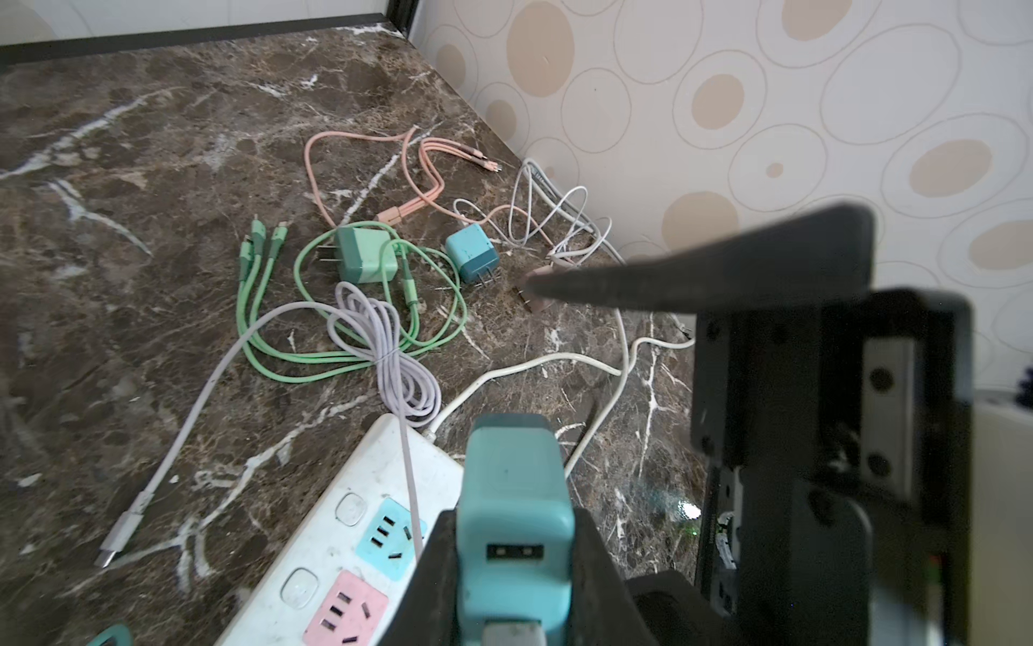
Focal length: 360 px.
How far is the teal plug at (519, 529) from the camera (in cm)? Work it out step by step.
Real span ≈ 2.5 cm
Edges: (455, 529), (574, 529)
Span in pixels = 574 - 455 = 119 px
Distance from the camera = focal length * real span / span in pixels = 360 * 2.5 / 119 = 7.6 cm
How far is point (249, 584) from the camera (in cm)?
20.9
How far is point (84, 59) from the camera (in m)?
0.28
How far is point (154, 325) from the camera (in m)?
0.24
